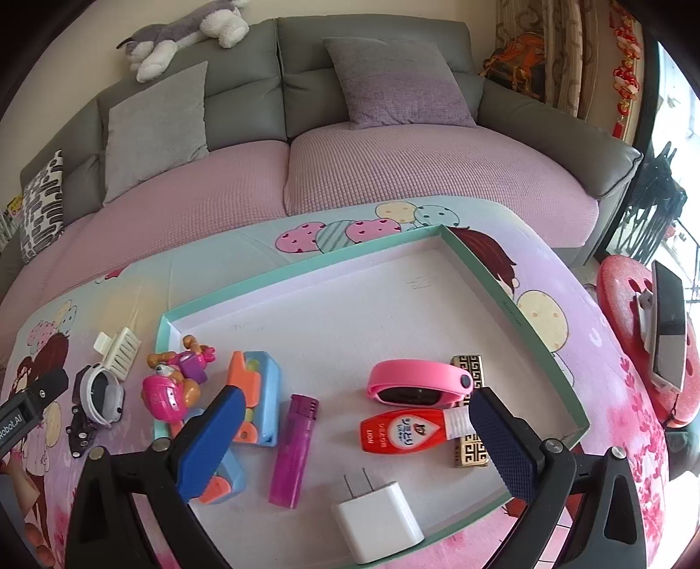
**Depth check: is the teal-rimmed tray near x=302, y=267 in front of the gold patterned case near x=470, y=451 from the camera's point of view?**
No

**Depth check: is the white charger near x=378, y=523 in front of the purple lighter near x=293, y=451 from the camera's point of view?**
Yes

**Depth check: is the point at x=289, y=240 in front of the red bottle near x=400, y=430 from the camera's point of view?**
No

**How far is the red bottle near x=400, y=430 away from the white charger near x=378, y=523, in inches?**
2.3 in

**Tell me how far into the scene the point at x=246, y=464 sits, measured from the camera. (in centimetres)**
15.6 cm

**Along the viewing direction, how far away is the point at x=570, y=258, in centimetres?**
60.2 cm

